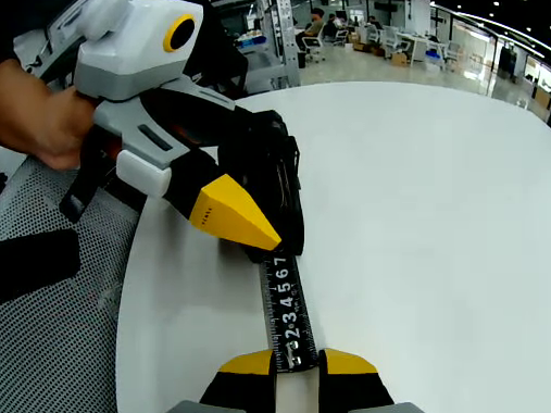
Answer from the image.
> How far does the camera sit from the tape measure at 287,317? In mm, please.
117 mm.
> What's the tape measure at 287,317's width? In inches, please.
0.9 in.
